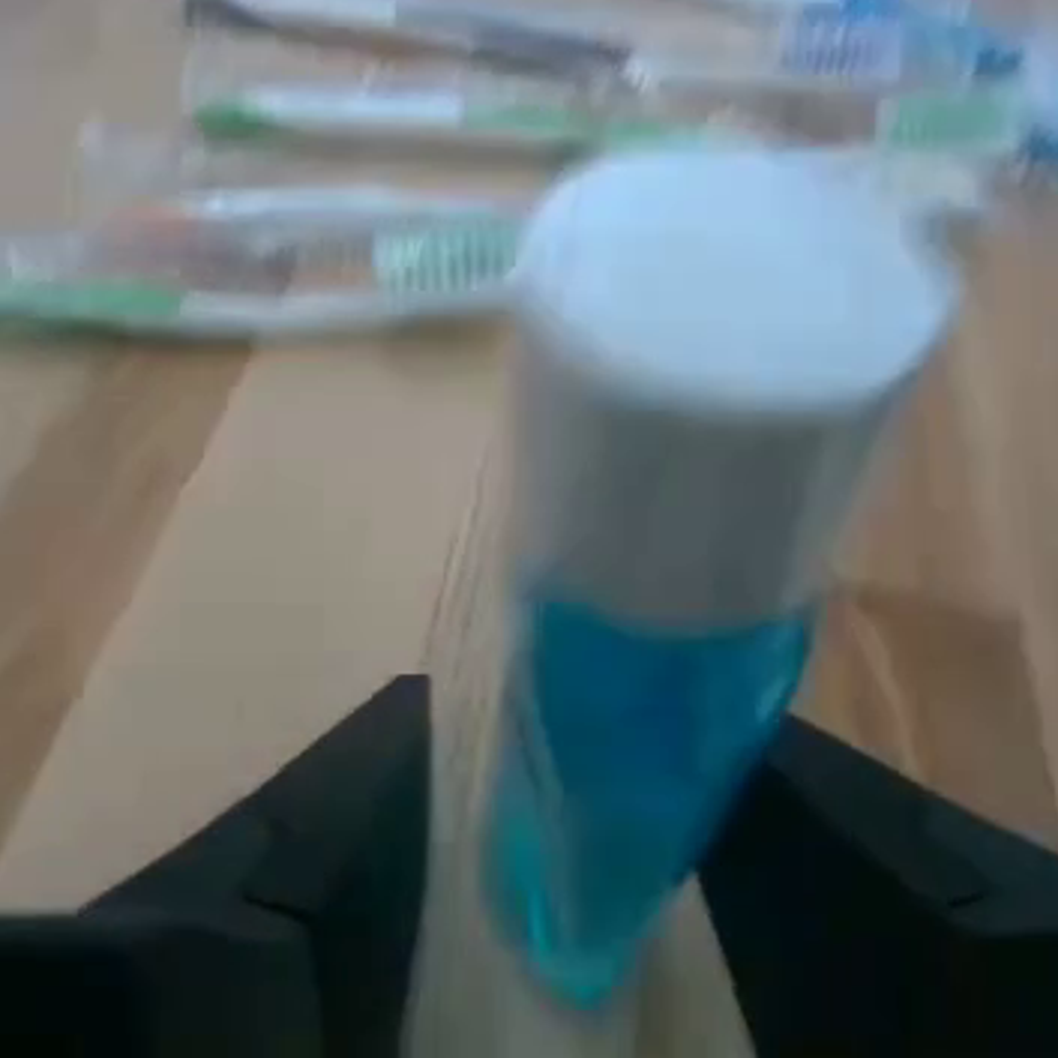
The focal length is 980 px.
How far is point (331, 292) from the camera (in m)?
0.18
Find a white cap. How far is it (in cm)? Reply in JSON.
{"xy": [738, 292], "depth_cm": 4.9}
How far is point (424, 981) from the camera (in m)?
0.11
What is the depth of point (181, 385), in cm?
16.8
